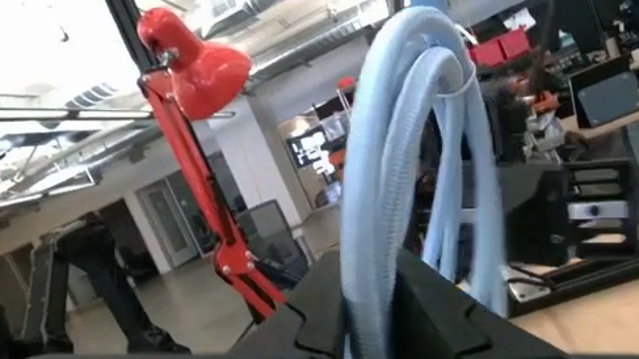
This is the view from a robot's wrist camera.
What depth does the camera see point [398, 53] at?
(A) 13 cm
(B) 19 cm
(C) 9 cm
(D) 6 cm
C
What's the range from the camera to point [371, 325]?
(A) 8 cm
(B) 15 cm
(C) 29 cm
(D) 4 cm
A
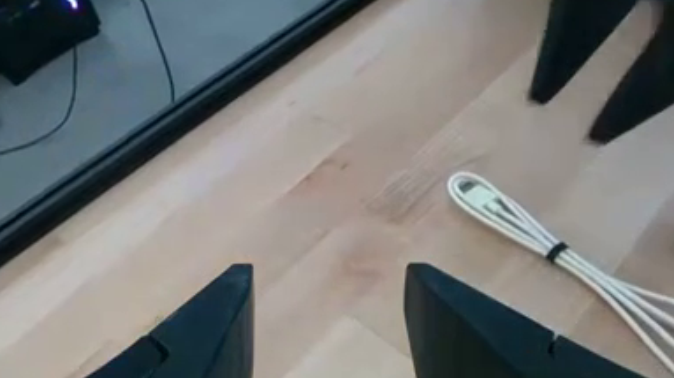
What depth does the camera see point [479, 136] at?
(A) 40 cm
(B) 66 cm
A
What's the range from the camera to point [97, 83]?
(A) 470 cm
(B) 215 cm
B
